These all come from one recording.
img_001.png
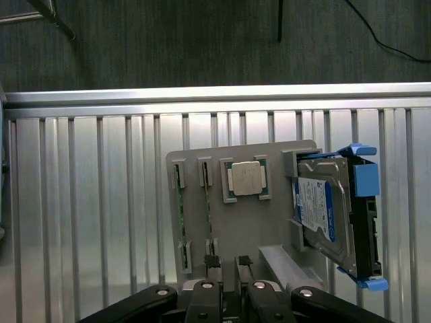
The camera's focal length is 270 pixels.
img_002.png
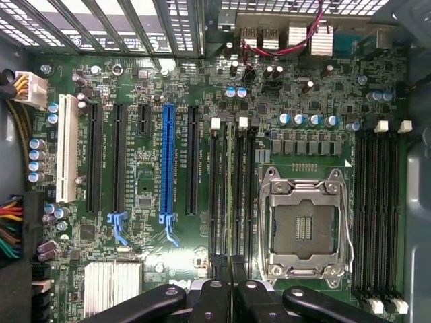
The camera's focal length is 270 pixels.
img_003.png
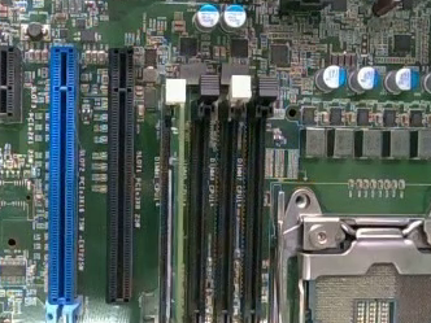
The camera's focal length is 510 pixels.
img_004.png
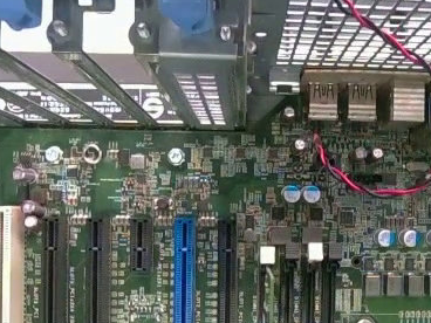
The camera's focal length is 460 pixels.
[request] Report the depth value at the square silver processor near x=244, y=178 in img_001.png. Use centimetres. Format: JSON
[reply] {"estimate_cm": 34.9}
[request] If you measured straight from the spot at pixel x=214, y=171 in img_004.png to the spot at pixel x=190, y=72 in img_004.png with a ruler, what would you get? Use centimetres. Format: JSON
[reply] {"estimate_cm": 9.9}
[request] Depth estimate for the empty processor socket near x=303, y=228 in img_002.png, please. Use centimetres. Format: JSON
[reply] {"estimate_cm": 22.3}
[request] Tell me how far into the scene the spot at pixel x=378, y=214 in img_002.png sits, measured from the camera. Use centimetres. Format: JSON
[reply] {"estimate_cm": 22.5}
